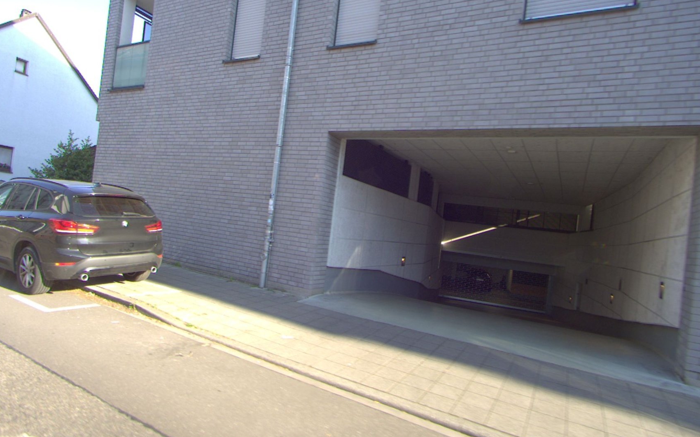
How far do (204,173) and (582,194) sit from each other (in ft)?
40.4

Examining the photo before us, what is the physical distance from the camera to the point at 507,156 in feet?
31.3

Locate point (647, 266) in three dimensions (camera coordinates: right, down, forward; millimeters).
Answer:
(5730, 899, 7976)

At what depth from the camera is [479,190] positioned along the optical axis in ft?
53.0

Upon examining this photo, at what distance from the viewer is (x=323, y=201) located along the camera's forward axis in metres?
7.57

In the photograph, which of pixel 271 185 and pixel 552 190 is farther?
pixel 552 190

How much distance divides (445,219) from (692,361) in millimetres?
16451

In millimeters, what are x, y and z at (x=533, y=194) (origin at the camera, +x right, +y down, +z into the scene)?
(6882, -872, 15416)

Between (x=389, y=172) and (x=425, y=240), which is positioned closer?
(x=389, y=172)

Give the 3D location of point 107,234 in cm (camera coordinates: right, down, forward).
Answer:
(-354, 23, 584)

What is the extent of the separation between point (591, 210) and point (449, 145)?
11.2m

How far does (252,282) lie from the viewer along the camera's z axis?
26.5ft

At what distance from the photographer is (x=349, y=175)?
8.51 metres

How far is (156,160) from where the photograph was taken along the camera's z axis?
979cm

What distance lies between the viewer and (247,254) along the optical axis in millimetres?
8181

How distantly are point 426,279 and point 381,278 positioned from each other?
5.02 m

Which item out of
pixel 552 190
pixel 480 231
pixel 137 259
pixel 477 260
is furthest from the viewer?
pixel 477 260

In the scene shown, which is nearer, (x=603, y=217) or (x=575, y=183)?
(x=575, y=183)

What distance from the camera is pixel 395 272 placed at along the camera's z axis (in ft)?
36.6

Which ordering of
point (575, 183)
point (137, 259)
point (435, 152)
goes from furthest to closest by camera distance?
point (575, 183), point (435, 152), point (137, 259)

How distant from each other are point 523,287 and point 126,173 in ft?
83.2

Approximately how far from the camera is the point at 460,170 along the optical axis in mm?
12093

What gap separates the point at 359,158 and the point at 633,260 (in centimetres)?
685
